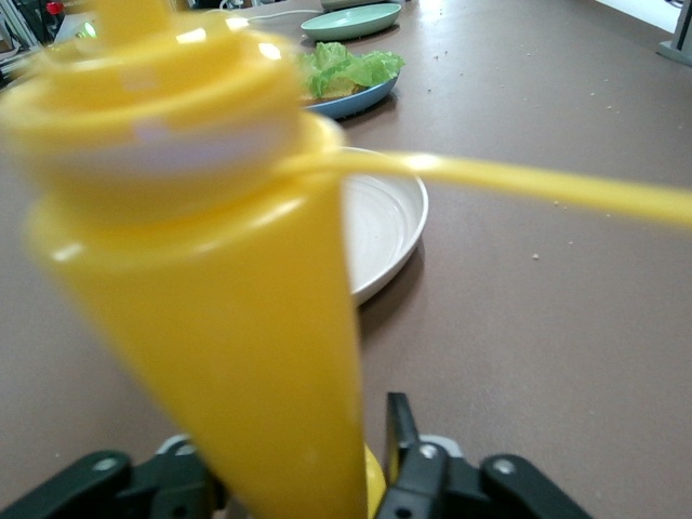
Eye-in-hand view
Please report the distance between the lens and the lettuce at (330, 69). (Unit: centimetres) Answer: 46 centimetres
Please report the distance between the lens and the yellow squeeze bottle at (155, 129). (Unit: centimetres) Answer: 8 centimetres
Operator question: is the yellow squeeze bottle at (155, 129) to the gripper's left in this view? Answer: yep
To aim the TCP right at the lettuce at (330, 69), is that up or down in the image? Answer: up
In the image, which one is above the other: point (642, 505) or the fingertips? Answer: the fingertips
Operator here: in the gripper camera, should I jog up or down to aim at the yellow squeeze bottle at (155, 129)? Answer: up
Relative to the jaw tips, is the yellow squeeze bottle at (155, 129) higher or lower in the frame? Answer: higher
